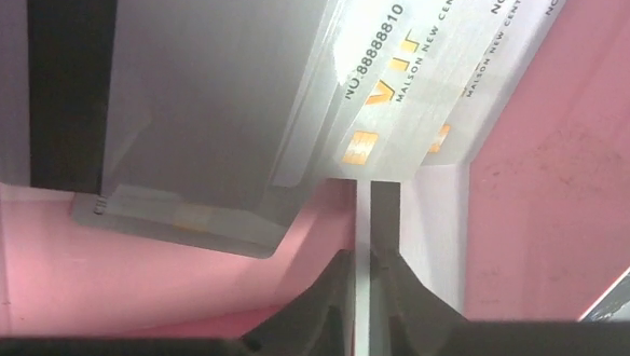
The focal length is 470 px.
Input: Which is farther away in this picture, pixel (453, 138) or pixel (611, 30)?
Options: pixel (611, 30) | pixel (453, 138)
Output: pixel (453, 138)
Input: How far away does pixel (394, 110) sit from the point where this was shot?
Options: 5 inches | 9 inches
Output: 5 inches
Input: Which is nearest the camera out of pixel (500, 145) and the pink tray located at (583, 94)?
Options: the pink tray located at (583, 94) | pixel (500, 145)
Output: the pink tray located at (583, 94)
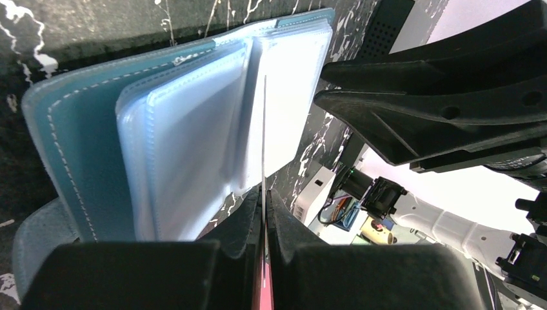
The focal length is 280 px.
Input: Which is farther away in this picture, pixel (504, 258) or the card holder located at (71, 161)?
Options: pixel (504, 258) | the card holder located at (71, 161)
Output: pixel (504, 258)
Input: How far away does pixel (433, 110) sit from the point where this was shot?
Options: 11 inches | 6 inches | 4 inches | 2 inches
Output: 6 inches
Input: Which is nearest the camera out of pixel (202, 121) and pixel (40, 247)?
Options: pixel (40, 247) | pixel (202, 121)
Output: pixel (40, 247)
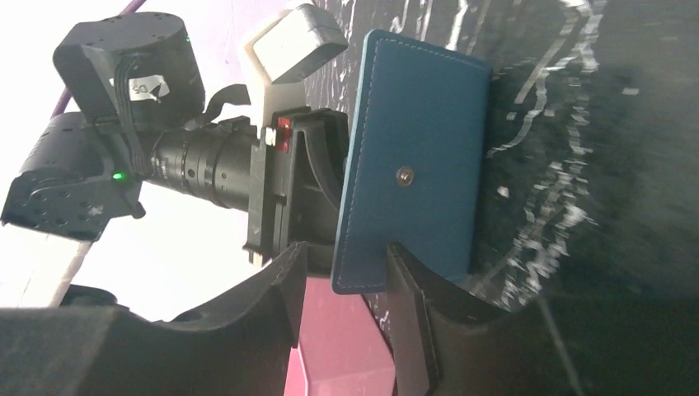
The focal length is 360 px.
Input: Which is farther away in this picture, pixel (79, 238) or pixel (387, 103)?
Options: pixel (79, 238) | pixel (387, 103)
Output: pixel (79, 238)
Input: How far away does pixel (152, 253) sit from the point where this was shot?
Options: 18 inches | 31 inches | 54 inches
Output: 31 inches
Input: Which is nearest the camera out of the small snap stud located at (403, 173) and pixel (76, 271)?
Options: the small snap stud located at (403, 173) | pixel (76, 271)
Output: the small snap stud located at (403, 173)
